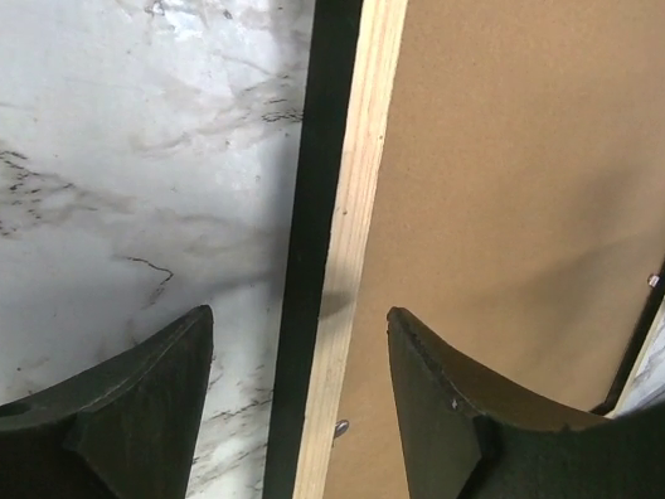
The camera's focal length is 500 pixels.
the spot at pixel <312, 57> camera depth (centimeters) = 14
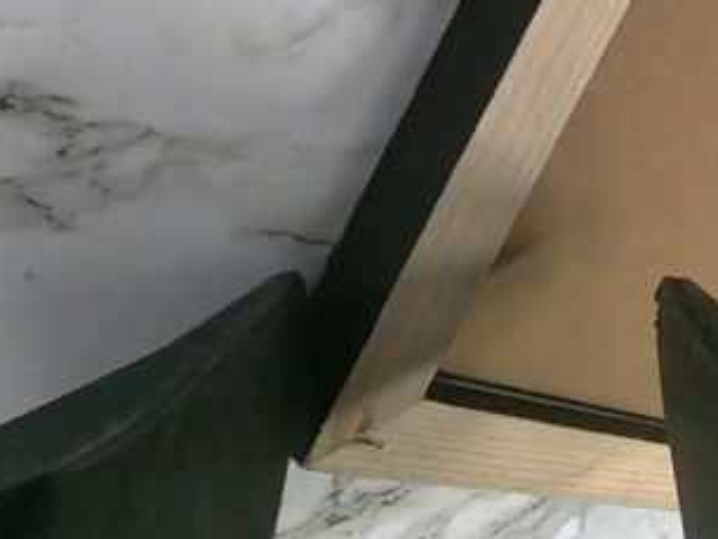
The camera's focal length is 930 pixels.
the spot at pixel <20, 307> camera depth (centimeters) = 14
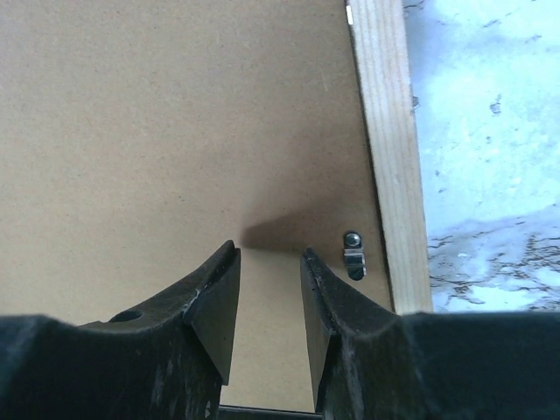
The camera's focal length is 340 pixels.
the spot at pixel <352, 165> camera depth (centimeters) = 13
